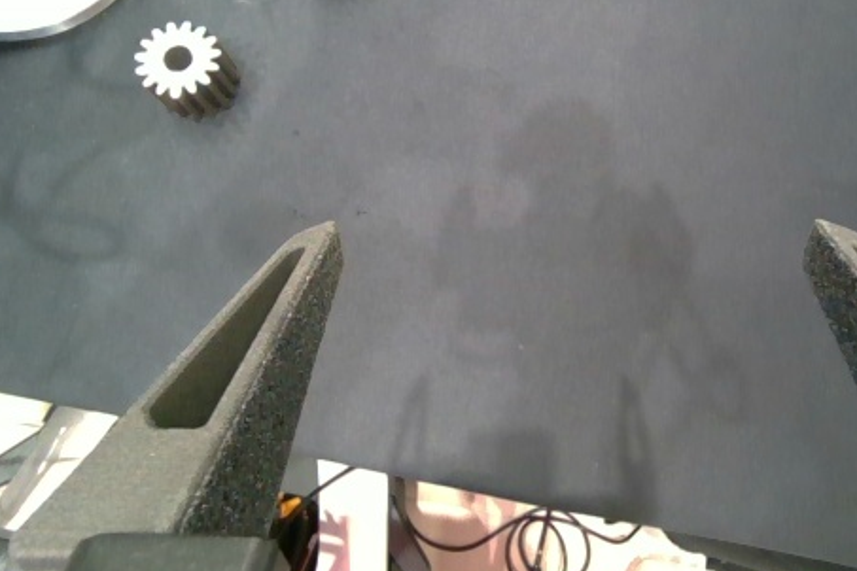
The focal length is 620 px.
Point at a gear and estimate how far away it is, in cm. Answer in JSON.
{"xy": [188, 70], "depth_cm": 30.4}
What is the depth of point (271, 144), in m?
0.325
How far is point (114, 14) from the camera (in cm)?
33.6
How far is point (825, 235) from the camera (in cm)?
11.7
